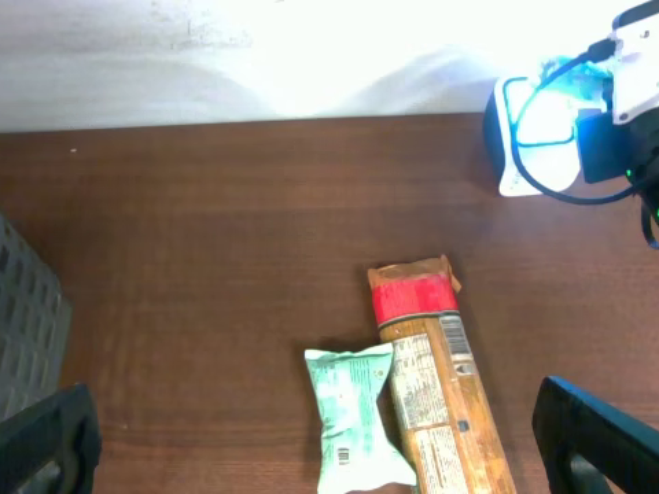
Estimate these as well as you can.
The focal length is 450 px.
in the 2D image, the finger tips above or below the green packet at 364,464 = Above
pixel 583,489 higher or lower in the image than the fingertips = Lower
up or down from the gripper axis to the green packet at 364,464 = Down
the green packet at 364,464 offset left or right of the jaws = Right by 4 cm
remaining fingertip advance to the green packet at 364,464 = 19 cm
